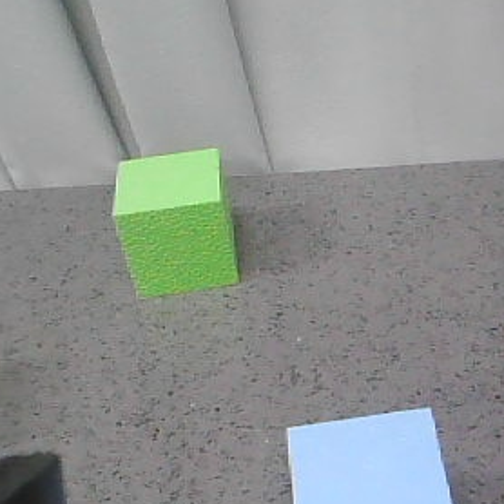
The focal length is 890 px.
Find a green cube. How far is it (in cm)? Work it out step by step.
Location: (173, 218)
Endpoints: (162, 156), (184, 290)
Span in the image = √((184 - 162)² + (290 - 156)²) = 136 px
Actual span ≈ 8.2 cm
Distance from the camera = focal length × actual span / span in the image = 890 × 8.2 / 136 = 53.7 cm
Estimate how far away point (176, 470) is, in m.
0.425
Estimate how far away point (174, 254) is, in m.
0.514
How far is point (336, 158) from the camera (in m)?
0.637
